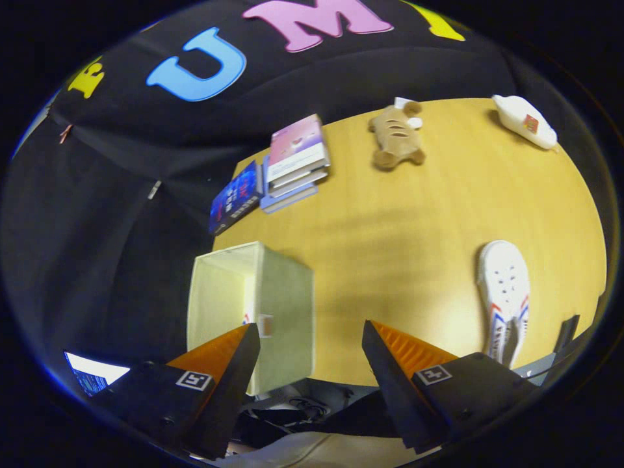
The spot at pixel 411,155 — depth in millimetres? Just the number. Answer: 386
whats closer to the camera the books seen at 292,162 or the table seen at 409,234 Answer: table
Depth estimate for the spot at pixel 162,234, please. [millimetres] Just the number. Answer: 888
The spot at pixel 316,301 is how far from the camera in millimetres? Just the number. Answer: 410
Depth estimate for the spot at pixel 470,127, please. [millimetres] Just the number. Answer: 353
